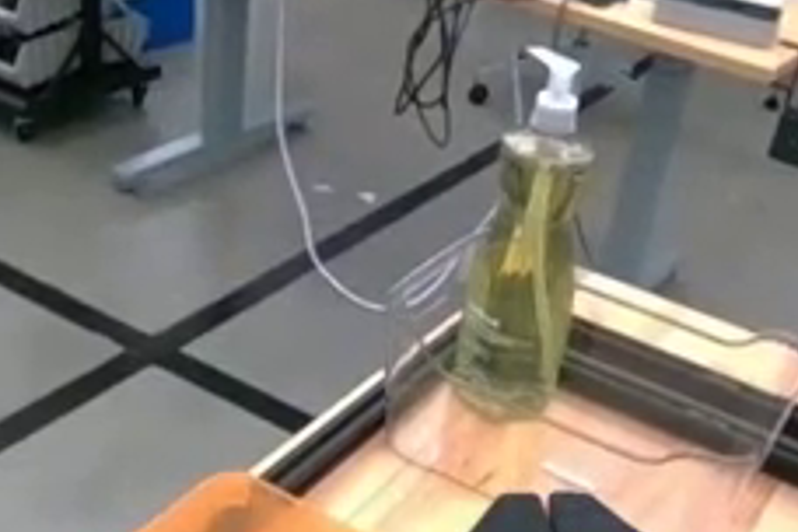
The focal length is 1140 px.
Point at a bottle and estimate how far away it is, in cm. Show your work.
Location: (516, 327)
Edge pixels: (498, 418), (563, 57)
Apparent span = √((563 - 498)² + (418 - 57)²) = 367 px
True span ≈ 23.9 cm
Distance = focal length · true span / apparent span = 1140 · 23.9 / 367 = 74.2 cm
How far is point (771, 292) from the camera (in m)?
2.868
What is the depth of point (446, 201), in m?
3.062
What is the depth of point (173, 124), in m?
3.223
